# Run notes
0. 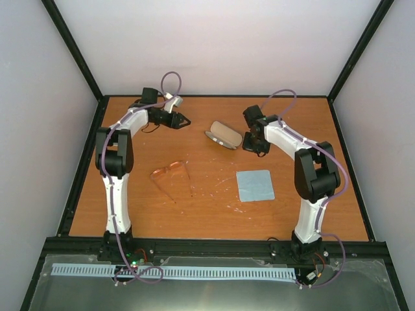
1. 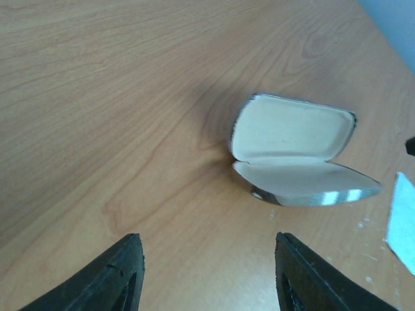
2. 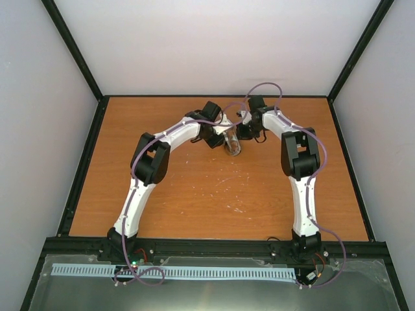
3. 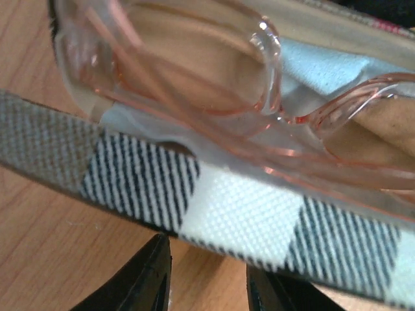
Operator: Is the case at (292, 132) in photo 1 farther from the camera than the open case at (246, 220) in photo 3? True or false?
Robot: true
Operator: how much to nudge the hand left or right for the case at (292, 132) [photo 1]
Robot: 8.1 centimeters right
